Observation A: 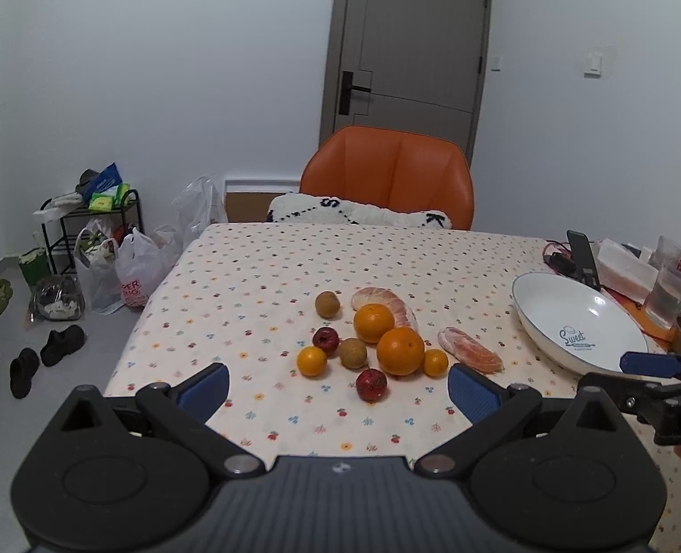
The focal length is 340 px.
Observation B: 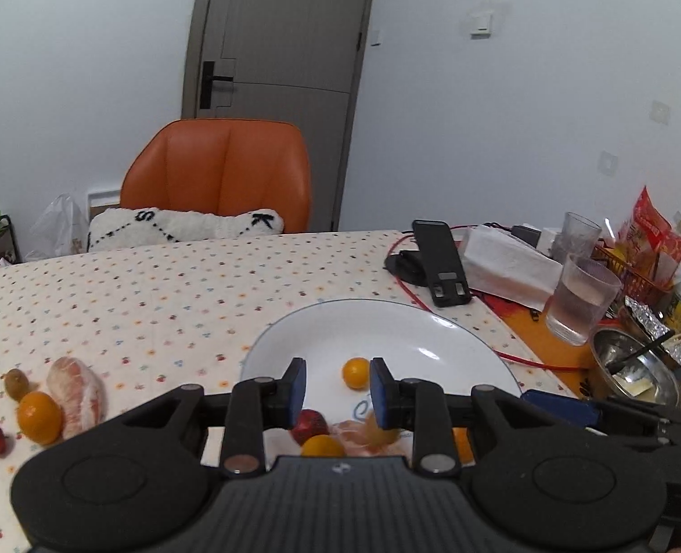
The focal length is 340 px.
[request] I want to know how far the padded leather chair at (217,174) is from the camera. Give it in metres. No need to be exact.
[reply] 0.7 metres
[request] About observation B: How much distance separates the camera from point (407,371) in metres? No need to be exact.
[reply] 0.3 metres
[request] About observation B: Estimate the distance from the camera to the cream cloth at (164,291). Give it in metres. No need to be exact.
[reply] 0.3 metres
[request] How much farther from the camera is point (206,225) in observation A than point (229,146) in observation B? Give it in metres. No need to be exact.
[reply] 0.8 metres
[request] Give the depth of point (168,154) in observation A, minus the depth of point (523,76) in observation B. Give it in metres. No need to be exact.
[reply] 0.8 metres
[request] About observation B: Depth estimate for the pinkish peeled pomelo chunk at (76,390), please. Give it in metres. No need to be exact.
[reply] 0.2 metres
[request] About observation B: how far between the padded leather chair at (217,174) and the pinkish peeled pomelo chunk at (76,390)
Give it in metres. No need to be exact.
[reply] 0.7 metres
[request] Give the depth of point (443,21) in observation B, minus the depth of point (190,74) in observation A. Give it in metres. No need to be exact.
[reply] -0.4 metres
